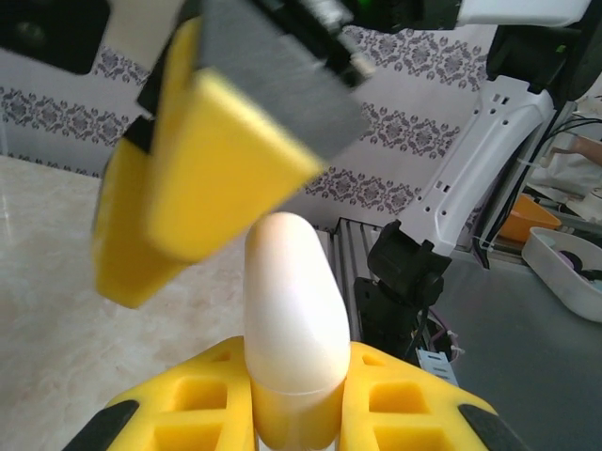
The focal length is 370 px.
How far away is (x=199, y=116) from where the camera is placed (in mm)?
76

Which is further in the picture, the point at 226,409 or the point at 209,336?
the point at 209,336

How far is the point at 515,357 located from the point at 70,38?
0.613m

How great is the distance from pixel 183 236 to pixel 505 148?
1.295 ft

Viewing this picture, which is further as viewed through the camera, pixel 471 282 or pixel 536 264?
pixel 536 264

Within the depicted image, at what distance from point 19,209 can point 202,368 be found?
62.2 cm

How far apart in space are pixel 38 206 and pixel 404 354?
58.4cm

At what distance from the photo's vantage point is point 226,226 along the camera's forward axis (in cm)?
8.5

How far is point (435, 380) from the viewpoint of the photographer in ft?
0.234

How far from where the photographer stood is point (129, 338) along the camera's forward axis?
1.311 feet

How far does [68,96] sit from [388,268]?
676mm

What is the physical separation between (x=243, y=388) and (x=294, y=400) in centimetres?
1.0

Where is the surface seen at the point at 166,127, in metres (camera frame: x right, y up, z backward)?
(-0.031, 0.024, -0.087)

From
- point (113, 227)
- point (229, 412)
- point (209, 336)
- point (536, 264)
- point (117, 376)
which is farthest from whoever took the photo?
point (536, 264)

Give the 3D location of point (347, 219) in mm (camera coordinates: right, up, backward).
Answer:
(112, 19, -785)

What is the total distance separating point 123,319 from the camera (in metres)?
0.421

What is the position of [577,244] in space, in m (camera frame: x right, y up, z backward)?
(0.606, -0.035, -0.785)

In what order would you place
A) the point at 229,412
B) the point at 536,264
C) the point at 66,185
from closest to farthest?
the point at 229,412 → the point at 66,185 → the point at 536,264

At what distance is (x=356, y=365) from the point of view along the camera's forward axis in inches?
3.04

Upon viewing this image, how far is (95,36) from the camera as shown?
0.131 meters

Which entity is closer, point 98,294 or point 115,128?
point 98,294

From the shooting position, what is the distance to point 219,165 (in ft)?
0.264

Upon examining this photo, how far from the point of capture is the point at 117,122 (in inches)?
28.31
